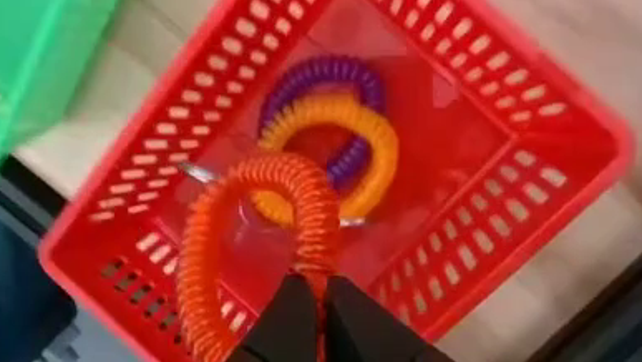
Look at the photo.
Is it the case that point column 123, row 165 lies farther from the camera than the coil at column 306, row 266? yes
How far off is point column 617, row 294 from whoever took this picture, in cm? 20.7 centimetres
what's the real distance the coil at column 306, row 266 to point column 188, row 175
Answer in cm. 13.0 centimetres
Find the distance between point column 405, row 160 and the camera. Answer in cm. 21.2 centimetres
Would you say point column 603, row 186 or point column 188, row 175 is farther from the camera? point column 188, row 175
Find the depth of point column 47, row 238. Answer in cm. 17.5 centimetres
What's the camera's distance to point column 287, row 347, in cm? 7.2 centimetres
